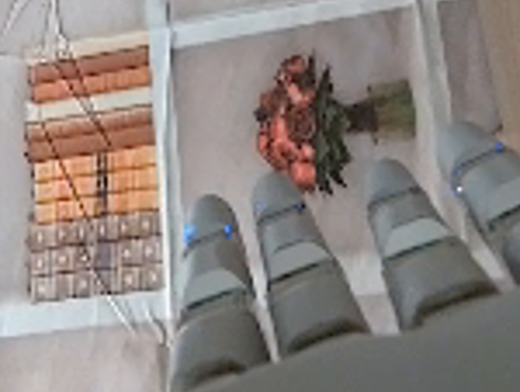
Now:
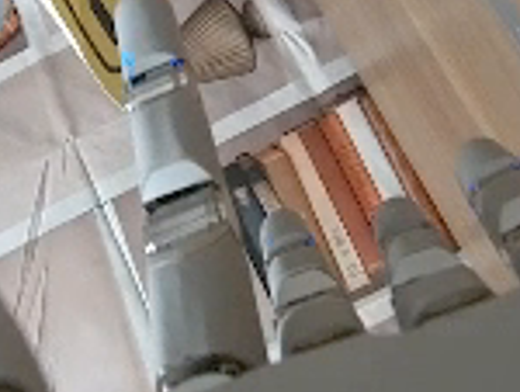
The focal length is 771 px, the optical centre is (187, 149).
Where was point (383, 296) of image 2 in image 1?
out of view
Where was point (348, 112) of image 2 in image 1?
out of view
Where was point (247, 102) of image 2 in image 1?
out of view
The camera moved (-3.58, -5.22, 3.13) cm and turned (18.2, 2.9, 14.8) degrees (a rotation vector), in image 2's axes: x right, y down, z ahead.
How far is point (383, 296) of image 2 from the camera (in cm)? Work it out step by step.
Match in image 1: out of view, so can't triangulate
Estimated depth: about 55.4 cm
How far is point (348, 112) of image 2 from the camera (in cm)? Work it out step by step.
Match in image 1: out of view, so can't triangulate
Estimated depth: about 61.9 cm
